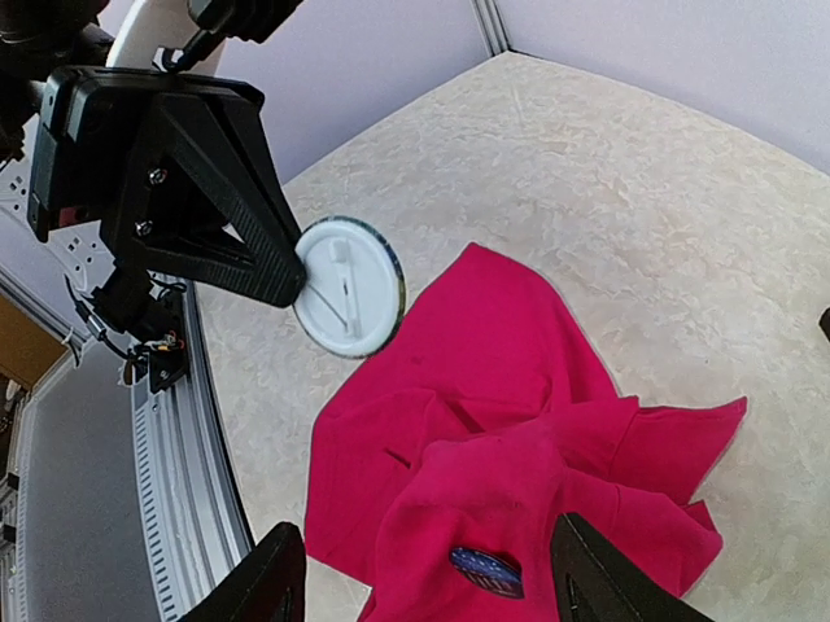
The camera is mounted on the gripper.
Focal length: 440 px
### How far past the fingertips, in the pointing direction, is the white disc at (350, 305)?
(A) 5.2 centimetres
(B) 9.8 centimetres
A

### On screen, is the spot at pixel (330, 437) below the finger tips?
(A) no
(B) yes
A

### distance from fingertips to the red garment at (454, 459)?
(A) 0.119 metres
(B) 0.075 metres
B

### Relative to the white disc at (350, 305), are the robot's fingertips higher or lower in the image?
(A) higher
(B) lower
B

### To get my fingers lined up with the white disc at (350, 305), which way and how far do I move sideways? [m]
0.020 metres left

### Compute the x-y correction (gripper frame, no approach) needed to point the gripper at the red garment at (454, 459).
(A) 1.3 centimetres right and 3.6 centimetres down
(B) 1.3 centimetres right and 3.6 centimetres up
A

